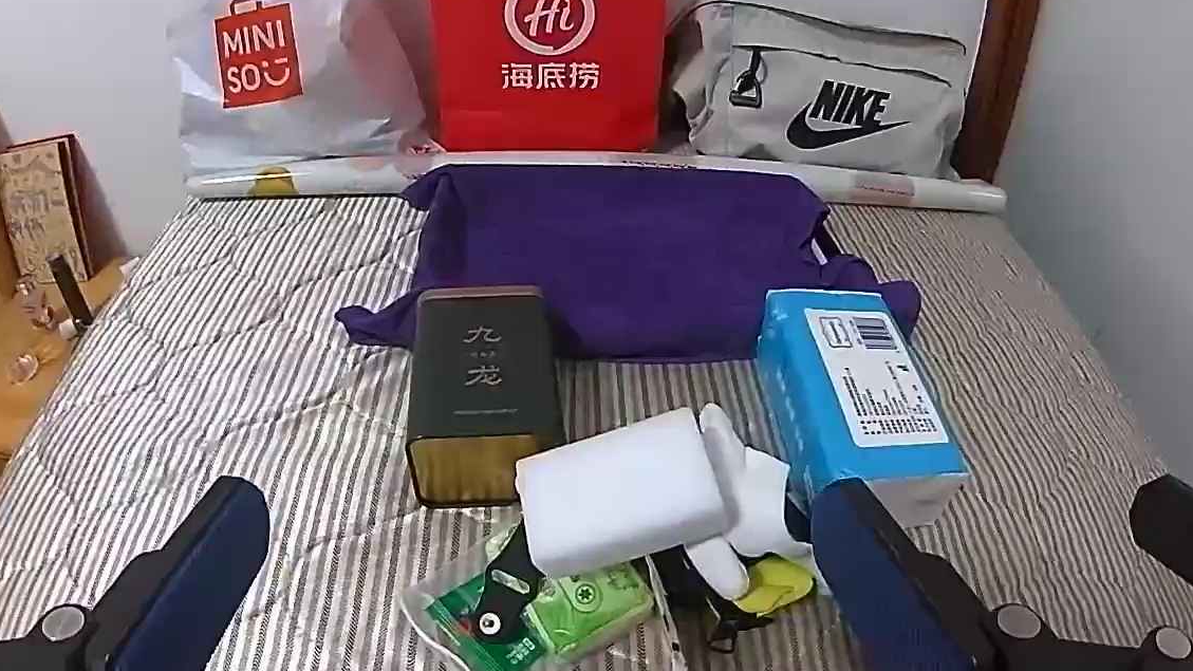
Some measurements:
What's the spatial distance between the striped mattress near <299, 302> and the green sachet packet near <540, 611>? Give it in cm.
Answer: Best guess: 31.7 centimeters.
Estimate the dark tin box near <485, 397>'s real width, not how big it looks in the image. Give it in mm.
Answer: Probably around 79 millimeters.
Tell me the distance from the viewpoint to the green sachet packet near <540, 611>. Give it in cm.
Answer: 27.6 centimeters or so.
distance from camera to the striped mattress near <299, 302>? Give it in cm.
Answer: Estimated at 48.7 centimeters.
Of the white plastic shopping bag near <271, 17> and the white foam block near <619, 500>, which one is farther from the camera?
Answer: The more distant is the white plastic shopping bag.
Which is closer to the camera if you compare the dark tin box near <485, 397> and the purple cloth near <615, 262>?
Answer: The dark tin box is in front.
